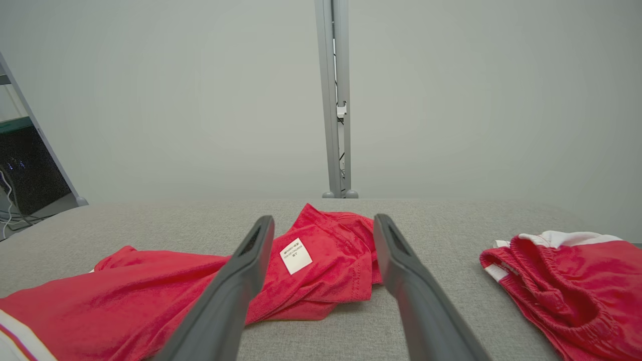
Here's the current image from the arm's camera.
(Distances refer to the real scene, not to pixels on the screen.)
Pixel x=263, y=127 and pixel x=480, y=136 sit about 585 millimetres from each other.
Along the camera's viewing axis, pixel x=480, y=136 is 635 millimetres out.
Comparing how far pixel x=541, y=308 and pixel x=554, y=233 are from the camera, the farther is pixel x=554, y=233.
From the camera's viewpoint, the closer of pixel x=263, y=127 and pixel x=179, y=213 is pixel x=179, y=213.
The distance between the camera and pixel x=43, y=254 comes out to 368 millimetres.
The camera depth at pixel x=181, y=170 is 813 millimetres.
